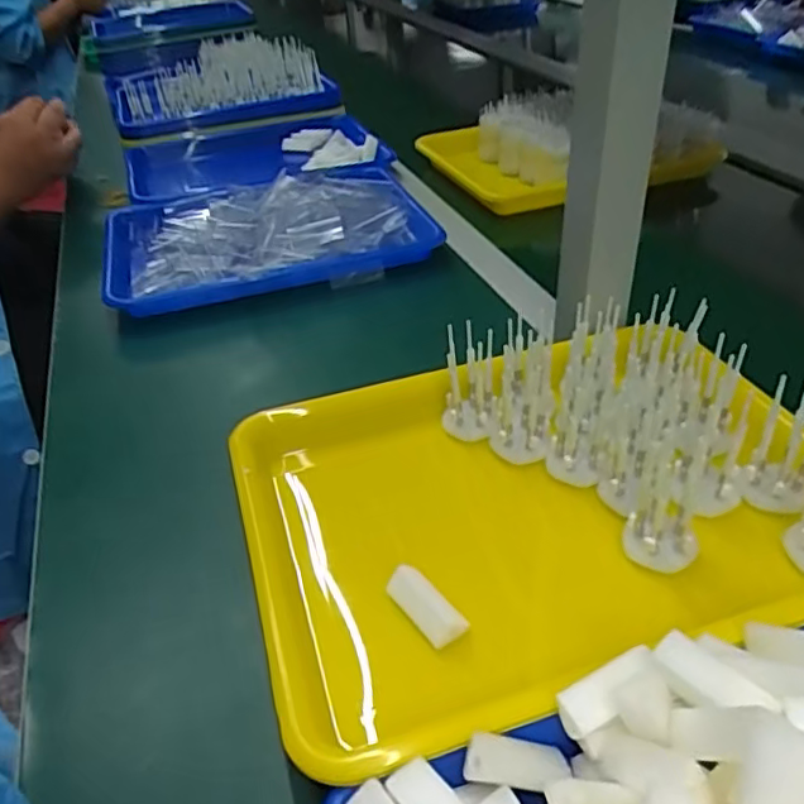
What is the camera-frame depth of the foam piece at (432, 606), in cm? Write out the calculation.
Opposite edges: (392, 573), (456, 640)
Physical size parallel to the image plane ≈ 4.7 cm
Apparent size = √((456 − 392)² + (640 − 573)²) = 93 px
Focal length ≈ 710 px
Depth = focal length × physical size / apparent size = 710 × 4.7 / 93 = 35.9 cm
